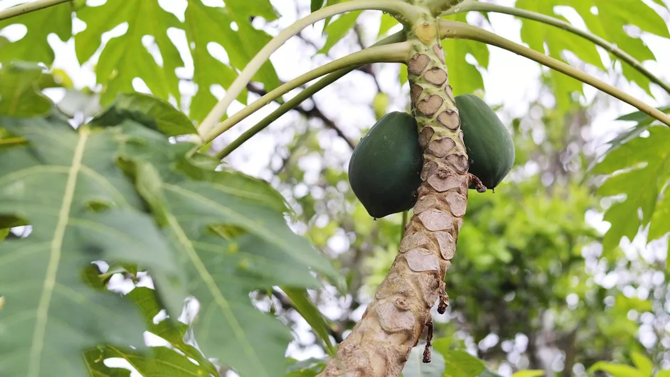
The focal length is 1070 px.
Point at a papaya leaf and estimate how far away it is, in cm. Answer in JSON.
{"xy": [225, 256], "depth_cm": 130.5}
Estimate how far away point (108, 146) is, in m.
1.400
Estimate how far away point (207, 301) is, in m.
1.268
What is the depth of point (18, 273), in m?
1.226
